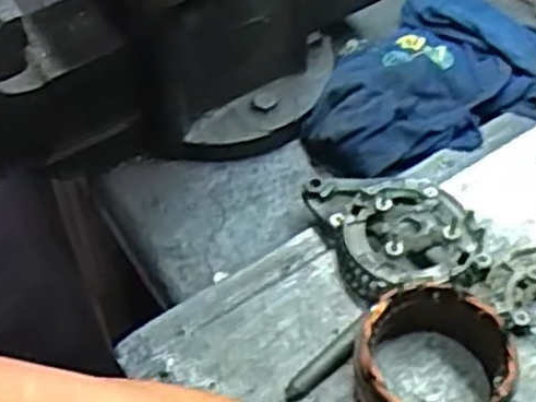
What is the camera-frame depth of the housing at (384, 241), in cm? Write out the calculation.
Edges: (320, 232), (483, 232)
Real size across the view ~ 14.6 cm
Size in pixels = 483 - 320 = 163 px
Focal length ~ 790 px
Distance = focal length * real size / size in pixels = 790 * 14.6 / 163 = 70.8 cm
